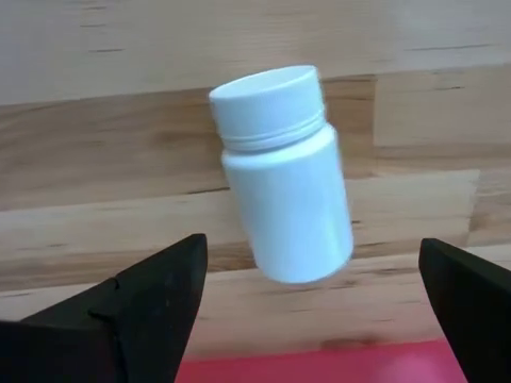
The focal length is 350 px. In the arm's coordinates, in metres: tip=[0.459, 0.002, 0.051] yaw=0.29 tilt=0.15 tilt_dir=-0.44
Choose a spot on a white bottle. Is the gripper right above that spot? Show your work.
White bottle: at (282, 171)
Where the gripper would land: (313, 240)
Error right in the picture ≈ -0.010 m
Error up in the picture ≈ 0.025 m
Picture right, in the arm's axes = (cos(yaw), sin(yaw)) = (cos(0.29), sin(0.29)) = (0.958, 0.286)
Picture up, in the arm's axes = (-sin(yaw), cos(yaw)) = (-0.286, 0.958)
Move = error right × picture right + error up × picture up = -0.010 × (0.958, 0.286) + 0.025 × (-0.286, 0.958) = (-0.017, 0.021) m
Target = tip + move = (0.459, 0.002) + (-0.017, 0.021) = (0.442, 0.023) m
Length of the move = √((-0.017)² + 0.021²) = 0.027 m
Lined up (within 0.02 m)? 0.027 ≥ 0.02, so no
